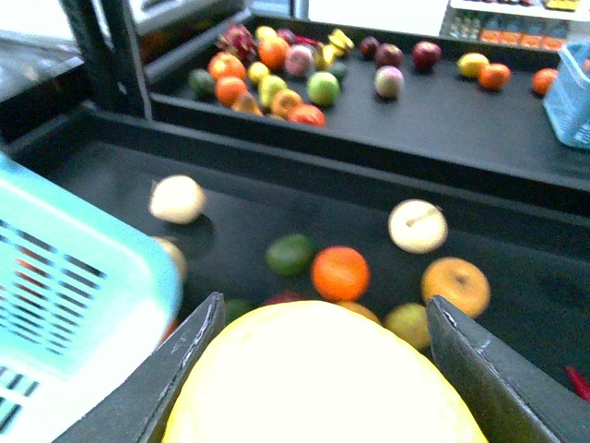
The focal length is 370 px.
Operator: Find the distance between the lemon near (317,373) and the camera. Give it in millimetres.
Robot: I'd say 64 millimetres.
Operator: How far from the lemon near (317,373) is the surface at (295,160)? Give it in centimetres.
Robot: I'd say 65.5 centimetres.
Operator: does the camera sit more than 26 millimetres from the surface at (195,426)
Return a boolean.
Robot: true
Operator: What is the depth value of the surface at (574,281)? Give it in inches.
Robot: Maybe 23.2 inches.
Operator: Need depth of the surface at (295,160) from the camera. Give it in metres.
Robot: Maybe 0.701 metres.
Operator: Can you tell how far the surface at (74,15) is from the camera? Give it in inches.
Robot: I'd estimate 26.7 inches.
